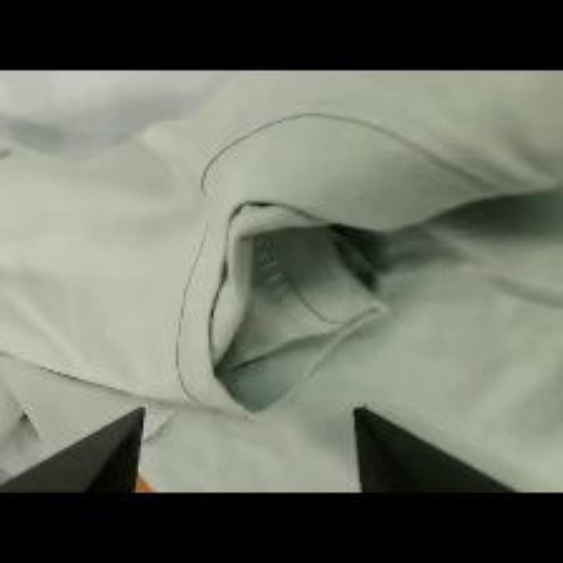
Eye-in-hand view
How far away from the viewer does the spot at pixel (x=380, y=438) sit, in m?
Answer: 0.17 metres.
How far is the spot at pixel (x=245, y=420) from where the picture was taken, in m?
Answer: 0.28 metres.
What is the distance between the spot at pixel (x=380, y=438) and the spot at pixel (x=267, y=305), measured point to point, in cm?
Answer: 7 centimetres.
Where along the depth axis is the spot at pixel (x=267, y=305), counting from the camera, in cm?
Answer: 21 centimetres.
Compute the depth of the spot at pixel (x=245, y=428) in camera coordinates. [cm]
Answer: 28 centimetres.
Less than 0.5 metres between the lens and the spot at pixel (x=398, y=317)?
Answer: Yes.
